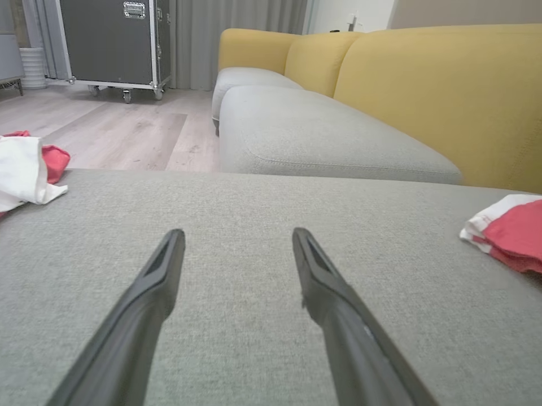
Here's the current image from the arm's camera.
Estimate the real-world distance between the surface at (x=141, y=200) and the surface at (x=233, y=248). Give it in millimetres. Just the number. 129
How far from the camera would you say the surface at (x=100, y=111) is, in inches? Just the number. 78.1
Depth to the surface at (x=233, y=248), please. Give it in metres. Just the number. 0.236
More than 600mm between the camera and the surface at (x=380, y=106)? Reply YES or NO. YES
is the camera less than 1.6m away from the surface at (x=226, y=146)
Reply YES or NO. YES
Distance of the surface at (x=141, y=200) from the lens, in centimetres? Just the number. 29.0
